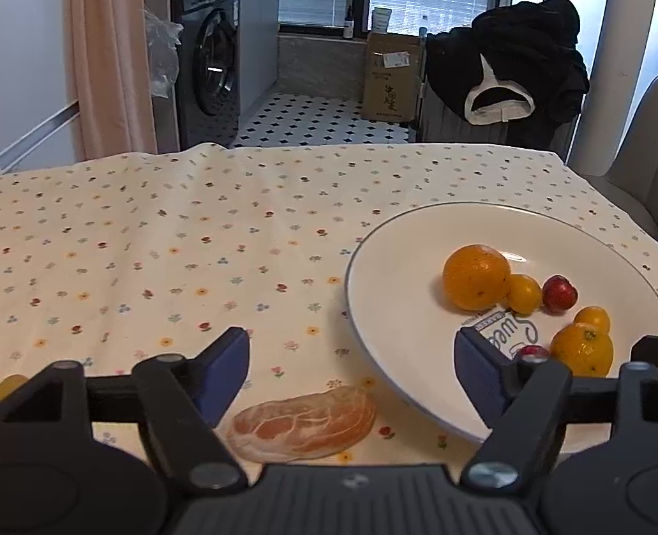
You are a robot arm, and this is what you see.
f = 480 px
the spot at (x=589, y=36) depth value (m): 1.100
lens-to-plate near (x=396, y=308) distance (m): 0.279
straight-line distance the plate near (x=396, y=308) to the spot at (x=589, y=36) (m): 1.280
